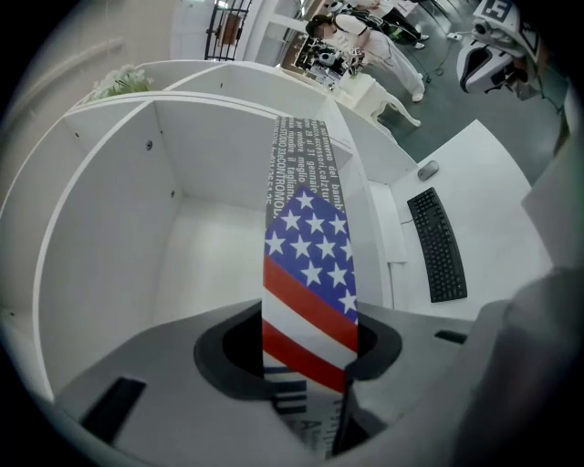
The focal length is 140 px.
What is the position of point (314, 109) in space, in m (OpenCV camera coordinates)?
(0.061, -0.369, 0.333)

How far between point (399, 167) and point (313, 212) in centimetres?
69.1

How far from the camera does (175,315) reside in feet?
0.65

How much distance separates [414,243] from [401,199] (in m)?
0.22

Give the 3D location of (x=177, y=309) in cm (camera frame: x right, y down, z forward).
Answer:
(-23.3, 15.6, 20.5)

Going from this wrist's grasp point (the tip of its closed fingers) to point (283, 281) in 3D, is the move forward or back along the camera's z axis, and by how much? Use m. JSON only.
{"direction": "back", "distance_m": 0.042}

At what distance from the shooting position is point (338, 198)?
0.289ft

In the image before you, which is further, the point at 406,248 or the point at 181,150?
the point at 406,248

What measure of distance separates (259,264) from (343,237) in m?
0.26

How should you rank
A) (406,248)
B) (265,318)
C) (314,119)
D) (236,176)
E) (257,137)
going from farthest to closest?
1. (406,248)
2. (314,119)
3. (236,176)
4. (257,137)
5. (265,318)

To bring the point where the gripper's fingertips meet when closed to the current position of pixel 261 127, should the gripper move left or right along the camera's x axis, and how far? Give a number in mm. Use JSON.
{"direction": "left", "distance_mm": 51}

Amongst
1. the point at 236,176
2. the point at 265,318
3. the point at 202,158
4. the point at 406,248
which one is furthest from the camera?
the point at 406,248

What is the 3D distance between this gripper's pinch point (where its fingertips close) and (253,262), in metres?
0.22

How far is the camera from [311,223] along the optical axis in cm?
8.1

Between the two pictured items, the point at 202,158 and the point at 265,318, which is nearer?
the point at 265,318

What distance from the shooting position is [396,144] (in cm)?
40.8

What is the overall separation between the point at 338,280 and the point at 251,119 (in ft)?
0.66

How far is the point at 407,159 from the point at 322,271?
2.291ft

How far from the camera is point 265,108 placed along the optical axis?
0.494 feet

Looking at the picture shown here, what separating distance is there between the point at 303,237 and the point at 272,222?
2.1 cm

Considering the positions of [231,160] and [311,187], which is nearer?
[311,187]

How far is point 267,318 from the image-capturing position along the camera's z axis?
0.200ft

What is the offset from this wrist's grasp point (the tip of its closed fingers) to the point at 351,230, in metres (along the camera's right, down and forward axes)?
(0.067, -0.055, 0.061)

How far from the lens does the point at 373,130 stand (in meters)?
0.38

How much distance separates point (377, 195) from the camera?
576 millimetres

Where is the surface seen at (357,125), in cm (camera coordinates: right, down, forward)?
(21.4, -36.2, 37.4)

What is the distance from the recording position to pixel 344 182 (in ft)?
0.66
